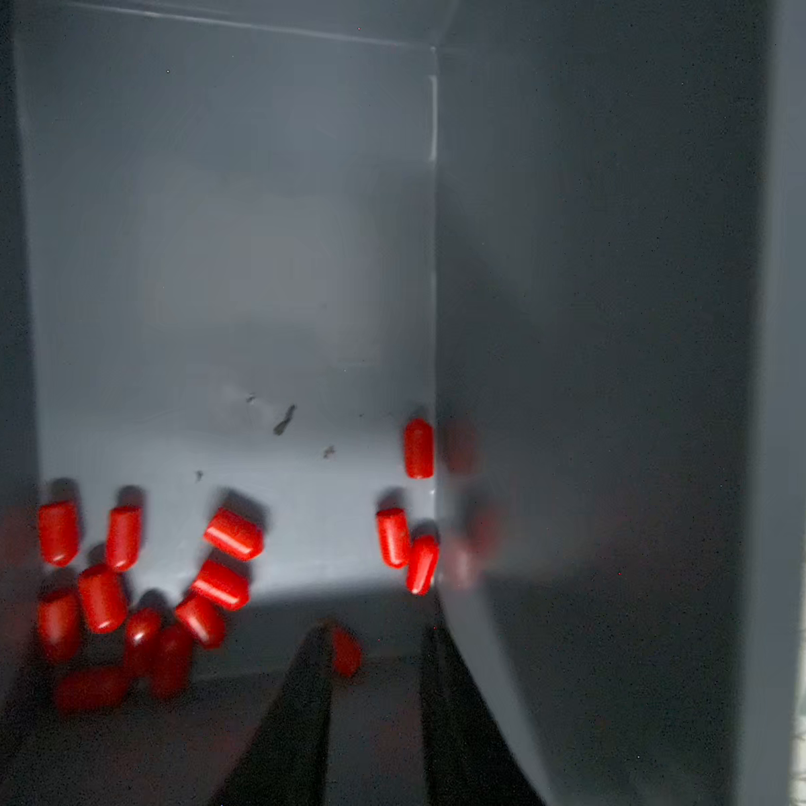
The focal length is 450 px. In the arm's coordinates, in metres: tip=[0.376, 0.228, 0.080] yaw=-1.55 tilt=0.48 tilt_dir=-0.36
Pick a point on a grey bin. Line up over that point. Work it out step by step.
Grey bin: at (140, 230)
Where the gripper would land: (351, 546)
Offset right in the picture ≈ -0.067 m
Offset up in the picture ≈ 0.097 m
Picture right, in the arm's axes = (cos(yaw), sin(yaw)) = (cos(-1.55), sin(-1.55)) = (0.021, -1.000)
Picture up, in the arm's axes = (-sin(yaw), cos(yaw)) = (1.000, 0.021)
Move = offset right · picture right + offset up · picture up = -0.067 · (0.021, -1.000) + 0.097 · (1.000, 0.021) = (0.096, 0.069) m
New position = tip + move = (0.376, 0.228) + (0.096, 0.069) = (0.472, 0.297) m
Length of the move = √(0.096² + 0.069²) = 0.118 m
Lined up before the move (within 0.02 m)? 0.118 ≥ 0.02, so no
